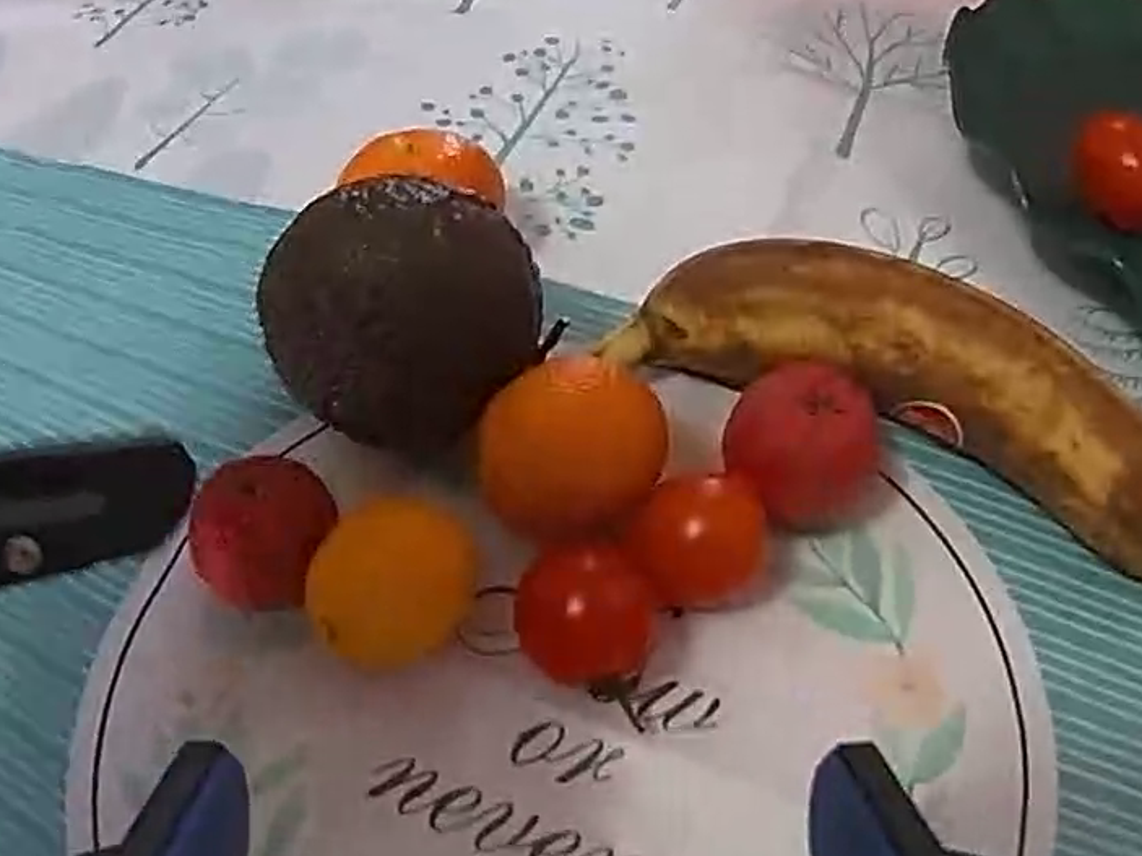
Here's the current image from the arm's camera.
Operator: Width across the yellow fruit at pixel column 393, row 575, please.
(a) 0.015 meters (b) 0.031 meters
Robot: b
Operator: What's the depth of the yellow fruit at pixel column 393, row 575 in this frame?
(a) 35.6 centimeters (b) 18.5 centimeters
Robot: b
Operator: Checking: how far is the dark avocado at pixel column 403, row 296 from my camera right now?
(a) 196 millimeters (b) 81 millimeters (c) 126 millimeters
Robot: a
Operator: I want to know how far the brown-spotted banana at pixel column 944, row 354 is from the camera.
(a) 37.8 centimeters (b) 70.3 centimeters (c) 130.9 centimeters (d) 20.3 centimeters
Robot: d
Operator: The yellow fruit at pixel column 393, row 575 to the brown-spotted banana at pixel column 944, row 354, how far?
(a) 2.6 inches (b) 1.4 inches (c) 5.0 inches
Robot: c
